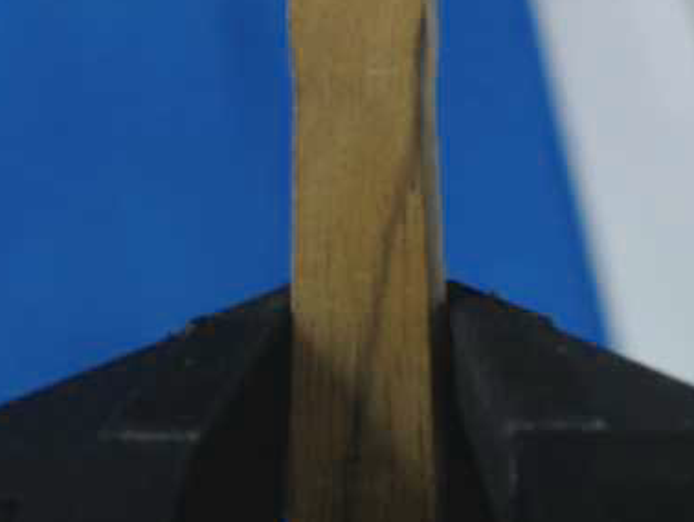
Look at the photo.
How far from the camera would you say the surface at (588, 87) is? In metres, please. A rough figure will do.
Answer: about 0.32 m
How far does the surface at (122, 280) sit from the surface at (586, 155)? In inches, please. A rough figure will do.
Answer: about 5 in
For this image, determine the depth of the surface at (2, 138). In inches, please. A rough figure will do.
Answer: about 13 in
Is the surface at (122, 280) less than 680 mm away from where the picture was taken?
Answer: yes
